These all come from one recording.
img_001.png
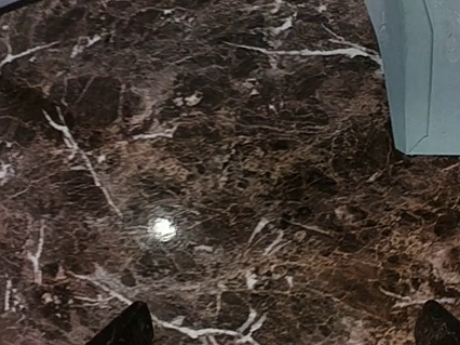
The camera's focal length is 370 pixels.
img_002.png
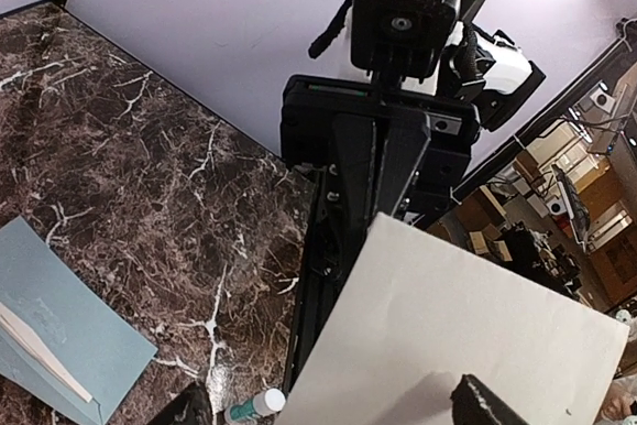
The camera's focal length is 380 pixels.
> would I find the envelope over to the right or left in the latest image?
Left.
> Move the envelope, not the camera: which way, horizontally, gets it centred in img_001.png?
Left.
